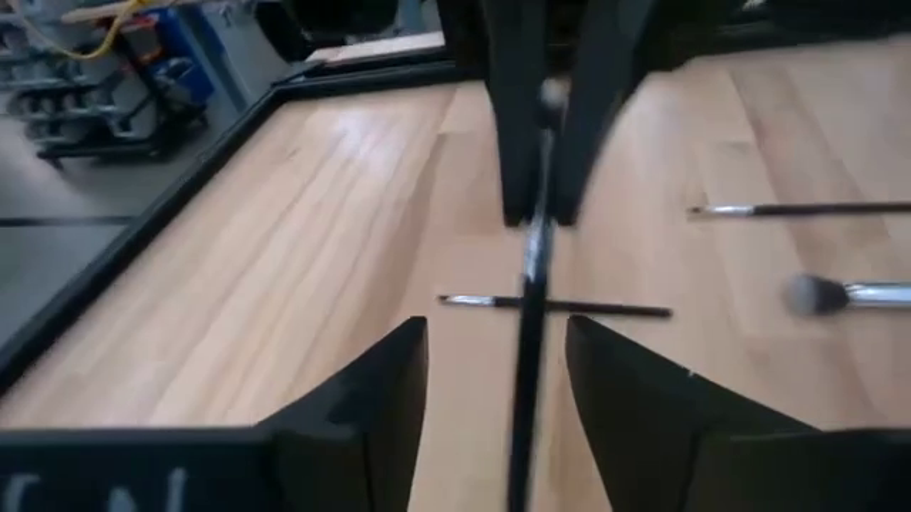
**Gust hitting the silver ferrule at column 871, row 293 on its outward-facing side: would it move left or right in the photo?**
Left.

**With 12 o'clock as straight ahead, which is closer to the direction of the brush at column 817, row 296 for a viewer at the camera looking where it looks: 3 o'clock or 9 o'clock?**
3 o'clock.

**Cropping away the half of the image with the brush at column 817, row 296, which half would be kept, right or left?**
Left.

